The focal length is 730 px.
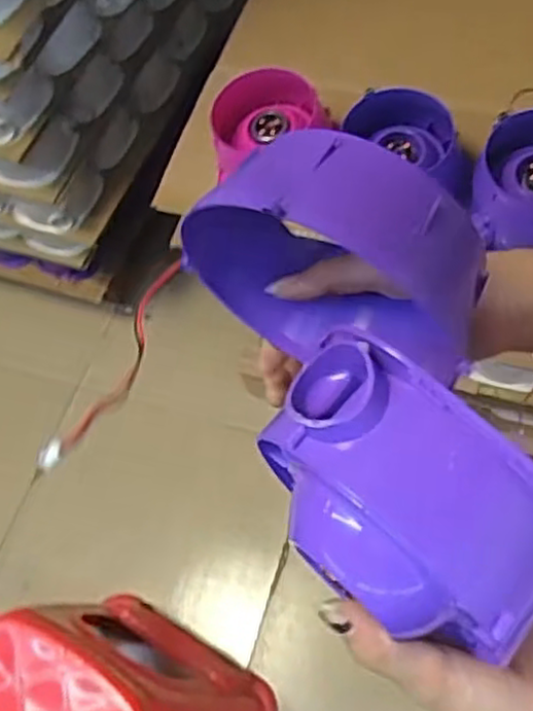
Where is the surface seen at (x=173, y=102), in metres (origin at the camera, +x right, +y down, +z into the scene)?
(-0.187, -0.513, 1.442)

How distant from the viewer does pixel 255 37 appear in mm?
1068

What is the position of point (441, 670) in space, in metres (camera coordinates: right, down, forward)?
(0.070, 0.121, 0.298)

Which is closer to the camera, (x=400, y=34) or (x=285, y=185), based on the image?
(x=285, y=185)

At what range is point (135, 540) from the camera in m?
1.27

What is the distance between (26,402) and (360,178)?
1.50 meters

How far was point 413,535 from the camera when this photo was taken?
26.1 cm

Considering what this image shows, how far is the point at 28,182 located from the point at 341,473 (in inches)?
40.41

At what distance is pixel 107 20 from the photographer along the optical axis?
115.2 cm

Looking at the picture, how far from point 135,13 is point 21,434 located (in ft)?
2.97

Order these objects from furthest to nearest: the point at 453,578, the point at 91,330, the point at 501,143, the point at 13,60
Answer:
1. the point at 91,330
2. the point at 13,60
3. the point at 501,143
4. the point at 453,578

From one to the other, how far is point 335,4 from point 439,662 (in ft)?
3.09

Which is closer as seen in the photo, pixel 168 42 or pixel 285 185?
pixel 285 185

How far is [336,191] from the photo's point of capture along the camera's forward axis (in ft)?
0.84

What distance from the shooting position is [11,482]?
1.65 meters

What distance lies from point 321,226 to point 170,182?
0.62 m

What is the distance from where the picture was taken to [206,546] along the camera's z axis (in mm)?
1288

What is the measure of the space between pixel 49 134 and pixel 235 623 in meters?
0.86

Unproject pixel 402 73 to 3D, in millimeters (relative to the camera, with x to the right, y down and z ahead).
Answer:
(209, -435, 1060)

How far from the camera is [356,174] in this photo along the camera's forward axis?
0.26 metres

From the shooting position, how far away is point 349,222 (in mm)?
253

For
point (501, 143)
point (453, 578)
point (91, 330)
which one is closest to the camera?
point (453, 578)

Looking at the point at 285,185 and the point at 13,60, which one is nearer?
the point at 285,185
